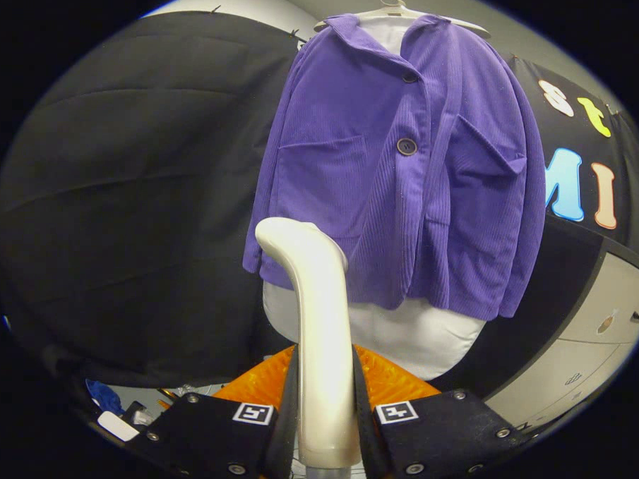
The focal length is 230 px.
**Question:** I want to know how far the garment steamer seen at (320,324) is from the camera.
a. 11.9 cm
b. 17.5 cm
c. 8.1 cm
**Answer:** a.

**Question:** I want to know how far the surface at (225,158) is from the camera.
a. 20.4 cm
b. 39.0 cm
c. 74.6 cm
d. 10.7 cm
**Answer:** c.

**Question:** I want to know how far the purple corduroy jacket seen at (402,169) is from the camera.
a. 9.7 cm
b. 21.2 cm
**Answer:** b.

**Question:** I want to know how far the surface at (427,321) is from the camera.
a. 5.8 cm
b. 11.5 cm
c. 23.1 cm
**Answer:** c.

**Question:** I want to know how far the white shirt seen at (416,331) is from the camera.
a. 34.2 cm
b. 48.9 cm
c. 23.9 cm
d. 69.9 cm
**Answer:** c.

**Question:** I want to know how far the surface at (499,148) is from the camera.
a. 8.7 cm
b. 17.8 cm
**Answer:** b.

